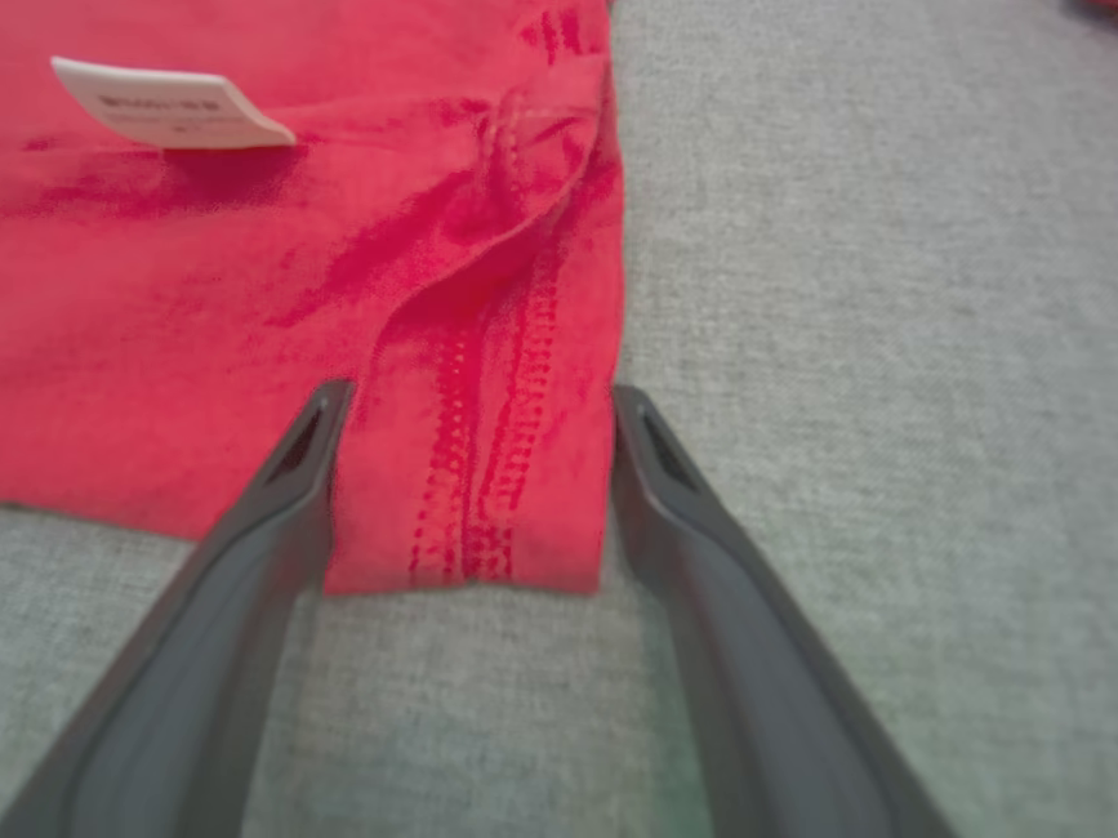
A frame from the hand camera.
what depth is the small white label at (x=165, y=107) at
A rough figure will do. 11cm
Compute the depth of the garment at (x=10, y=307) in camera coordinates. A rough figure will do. 12cm
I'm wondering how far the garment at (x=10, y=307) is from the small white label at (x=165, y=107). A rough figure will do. 5cm
